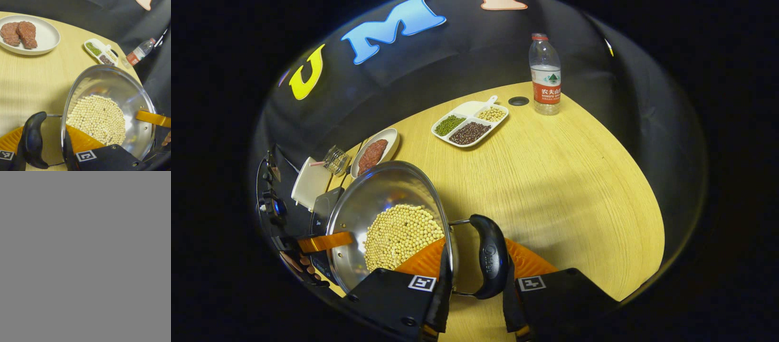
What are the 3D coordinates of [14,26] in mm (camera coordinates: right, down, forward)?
(-210, -218, 243)

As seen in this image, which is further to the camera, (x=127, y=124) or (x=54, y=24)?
(x=54, y=24)

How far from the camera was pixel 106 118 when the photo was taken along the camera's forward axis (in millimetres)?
260

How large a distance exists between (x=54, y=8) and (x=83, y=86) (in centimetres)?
46.4

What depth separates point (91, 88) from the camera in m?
0.255

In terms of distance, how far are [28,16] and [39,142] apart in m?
0.439

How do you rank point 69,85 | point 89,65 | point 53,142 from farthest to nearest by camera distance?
1. point 89,65
2. point 69,85
3. point 53,142

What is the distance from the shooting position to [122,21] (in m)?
0.595

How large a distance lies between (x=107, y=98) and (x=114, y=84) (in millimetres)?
43

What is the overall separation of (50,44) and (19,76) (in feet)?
0.531

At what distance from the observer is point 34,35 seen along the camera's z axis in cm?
25.3

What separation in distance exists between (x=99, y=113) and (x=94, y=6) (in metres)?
0.576

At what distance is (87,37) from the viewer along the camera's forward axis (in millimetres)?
510

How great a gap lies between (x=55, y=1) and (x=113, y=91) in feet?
1.626

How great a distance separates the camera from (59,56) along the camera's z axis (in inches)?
12.18

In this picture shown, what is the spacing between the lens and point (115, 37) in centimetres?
71.8

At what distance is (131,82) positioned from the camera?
0.945ft

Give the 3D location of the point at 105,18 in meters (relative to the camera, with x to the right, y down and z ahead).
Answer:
(0.161, -0.439, 0.542)

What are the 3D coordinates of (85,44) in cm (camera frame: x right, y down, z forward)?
(0.7, -18.1, 40.2)

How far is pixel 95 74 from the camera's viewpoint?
0.753 feet

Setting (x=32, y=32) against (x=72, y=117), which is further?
(x=32, y=32)

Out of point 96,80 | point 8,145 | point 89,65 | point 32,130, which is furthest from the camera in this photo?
point 89,65

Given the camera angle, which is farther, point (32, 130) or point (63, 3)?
point (63, 3)
